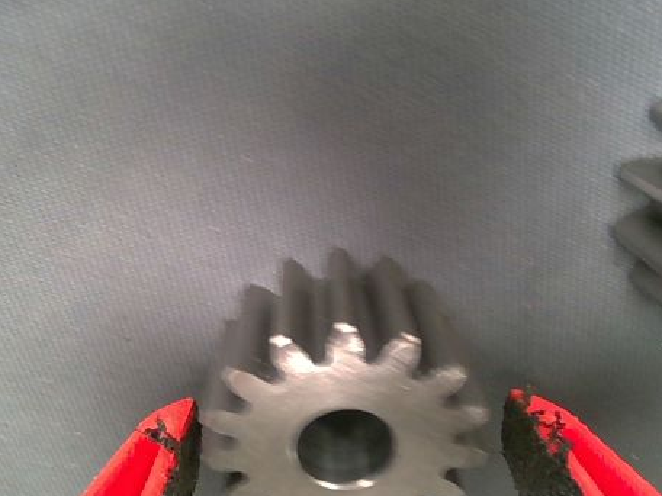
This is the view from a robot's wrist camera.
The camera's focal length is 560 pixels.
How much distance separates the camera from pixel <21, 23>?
3.0 inches.

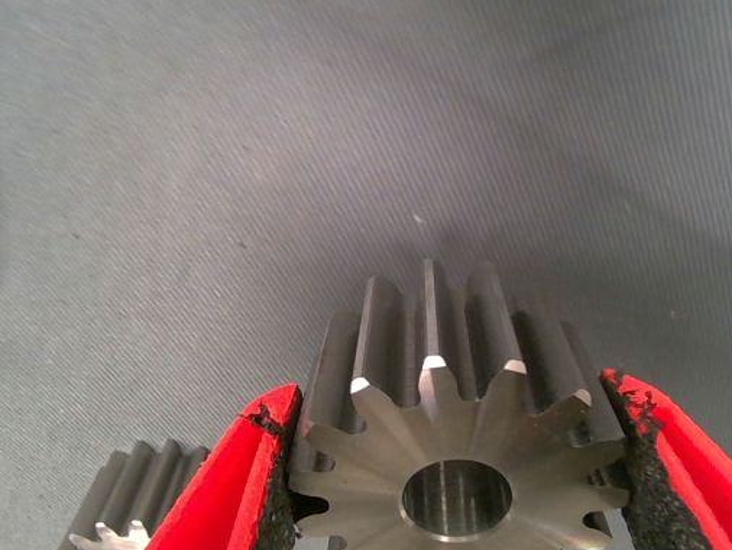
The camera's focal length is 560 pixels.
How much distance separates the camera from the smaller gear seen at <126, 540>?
5.5 inches.

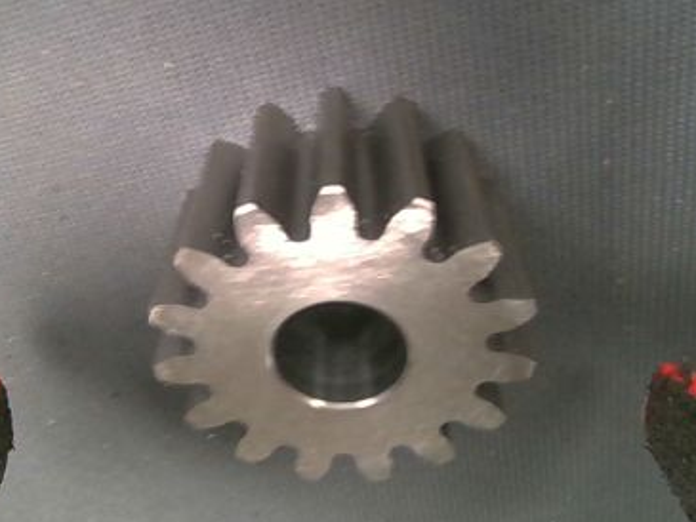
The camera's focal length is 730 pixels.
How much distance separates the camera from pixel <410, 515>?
5.5 inches.

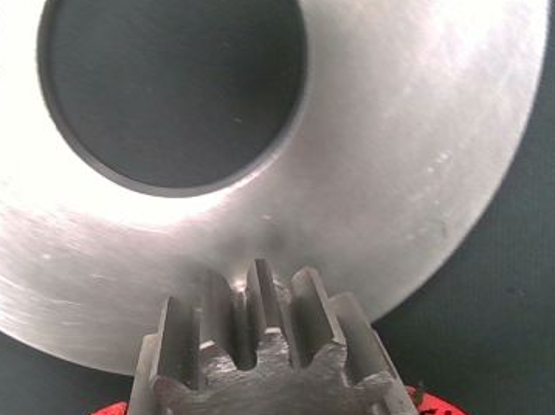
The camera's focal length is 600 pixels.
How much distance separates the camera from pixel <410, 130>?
4.7 inches.

